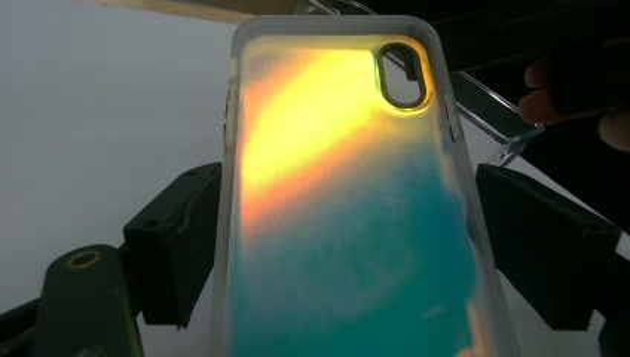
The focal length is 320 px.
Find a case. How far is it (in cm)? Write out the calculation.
Position in the image: (349, 201)
Opposite edges: (222, 185), (474, 185)
Apparent span = 474 − 222 = 252 px
Real span ≈ 6.9 cm
Distance from the camera = focal length × real span ÷ apparent span = 320 × 6.9 ÷ 252 = 8.8 cm
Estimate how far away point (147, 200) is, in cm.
16.8
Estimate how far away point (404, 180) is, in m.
0.088
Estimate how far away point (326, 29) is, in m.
0.103
